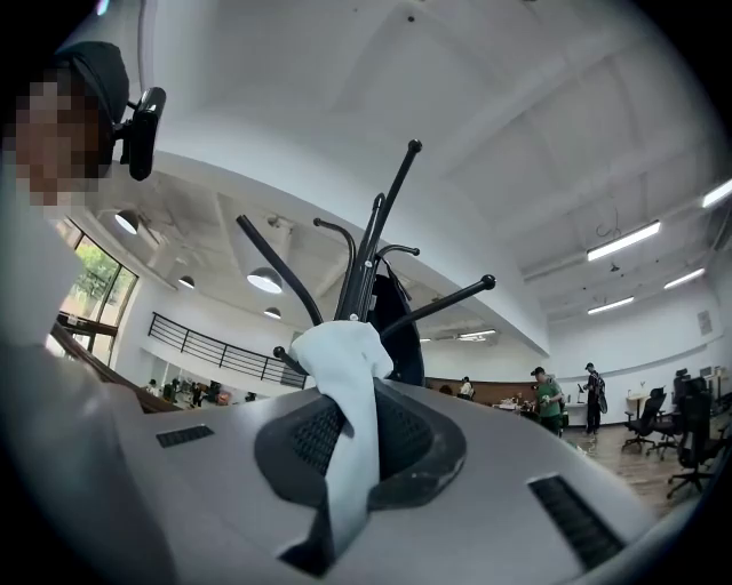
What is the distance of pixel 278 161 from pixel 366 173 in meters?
0.711

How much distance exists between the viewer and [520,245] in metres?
2.434

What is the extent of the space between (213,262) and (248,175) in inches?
215.88

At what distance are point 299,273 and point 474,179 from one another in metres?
4.770

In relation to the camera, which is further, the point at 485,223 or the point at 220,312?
the point at 220,312

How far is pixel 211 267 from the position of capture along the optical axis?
455.4 centimetres

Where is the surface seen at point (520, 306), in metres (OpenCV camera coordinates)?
(2.509, 0.215, 2.275)

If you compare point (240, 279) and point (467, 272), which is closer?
point (467, 272)

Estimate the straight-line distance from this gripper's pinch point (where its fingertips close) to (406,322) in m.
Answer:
0.141

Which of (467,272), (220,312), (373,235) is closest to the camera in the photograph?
(373,235)

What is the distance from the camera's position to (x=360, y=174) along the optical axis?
123.1 cm

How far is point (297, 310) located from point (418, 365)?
6018mm

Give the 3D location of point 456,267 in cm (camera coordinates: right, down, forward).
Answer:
(81.3, -23.4, 145.7)

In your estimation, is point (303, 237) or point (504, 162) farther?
point (303, 237)

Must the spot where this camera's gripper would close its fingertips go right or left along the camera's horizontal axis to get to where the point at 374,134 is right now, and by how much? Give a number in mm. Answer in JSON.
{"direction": "right", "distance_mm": 89}

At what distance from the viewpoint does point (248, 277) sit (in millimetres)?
2065

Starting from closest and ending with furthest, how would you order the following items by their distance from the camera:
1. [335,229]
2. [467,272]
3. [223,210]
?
[335,229] < [467,272] < [223,210]

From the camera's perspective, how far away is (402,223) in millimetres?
1251

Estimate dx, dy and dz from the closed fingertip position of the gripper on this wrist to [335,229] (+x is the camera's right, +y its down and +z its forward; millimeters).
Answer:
(-64, -198, 265)

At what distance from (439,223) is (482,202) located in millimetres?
1241

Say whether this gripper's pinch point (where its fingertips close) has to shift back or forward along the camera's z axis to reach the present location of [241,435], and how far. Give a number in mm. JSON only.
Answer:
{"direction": "back", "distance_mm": 67}

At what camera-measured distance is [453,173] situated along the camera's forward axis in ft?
6.008

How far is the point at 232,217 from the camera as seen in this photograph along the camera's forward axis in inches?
114.22

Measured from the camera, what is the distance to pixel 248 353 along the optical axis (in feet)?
15.766

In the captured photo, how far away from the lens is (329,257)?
4134mm

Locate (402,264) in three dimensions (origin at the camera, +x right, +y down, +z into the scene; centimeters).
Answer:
(25.8, -21.6, 125.6)

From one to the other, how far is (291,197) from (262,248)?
2.897 feet
